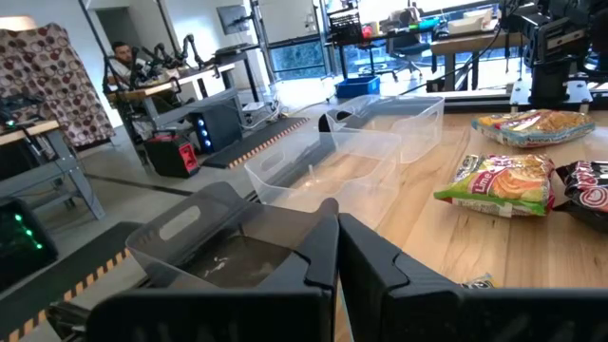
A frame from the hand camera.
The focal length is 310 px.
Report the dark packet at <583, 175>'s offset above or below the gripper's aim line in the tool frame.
5.2 cm down
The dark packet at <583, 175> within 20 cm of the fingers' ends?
no
